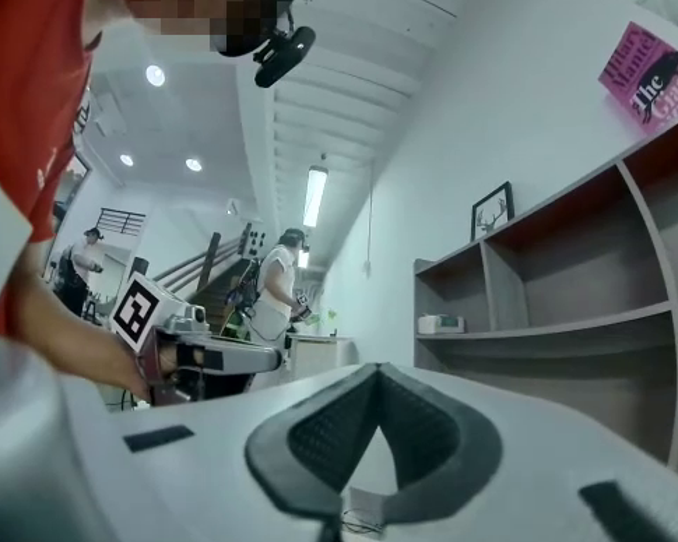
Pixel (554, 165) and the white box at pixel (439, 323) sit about 527 millimeters from each other.
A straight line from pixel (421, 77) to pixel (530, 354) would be 1832 millimeters long.
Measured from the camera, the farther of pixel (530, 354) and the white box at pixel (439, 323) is the white box at pixel (439, 323).
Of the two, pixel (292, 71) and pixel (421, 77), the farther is pixel (292, 71).
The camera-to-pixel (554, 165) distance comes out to 309 millimeters.
